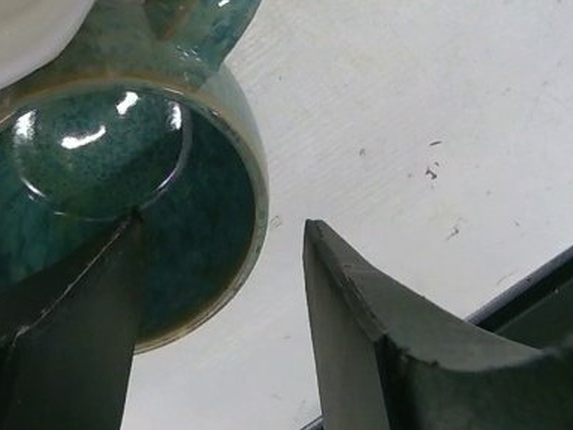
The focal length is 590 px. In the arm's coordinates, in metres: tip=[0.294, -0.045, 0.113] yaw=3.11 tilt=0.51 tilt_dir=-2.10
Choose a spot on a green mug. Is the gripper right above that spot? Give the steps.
Green mug: pixel (136, 122)
Spot straight below the gripper: (170, 104)
Error right in the image ≈ -0.014 m
Error up in the image ≈ -0.005 m
Image right, in the arm's axes = (cos(yaw), sin(yaw)) = (cos(3.11), sin(3.11)) = (-1.000, 0.032)
Image up, in the arm's axes = (-sin(yaw), cos(yaw)) = (-0.032, -1.000)
Move = error right × image right + error up × image up = -0.014 × (-1.000, 0.032) + (-0.005) × (-0.032, -1.000) = (0.014, 0.005) m
Target = tip + move = (0.294, -0.045) + (0.014, 0.005) = (0.308, -0.040) m
Distance to move = √(0.014² + 0.005²) = 0.015 m
Lined up (within 0.02 m)? 0.015 < 0.02, so yes
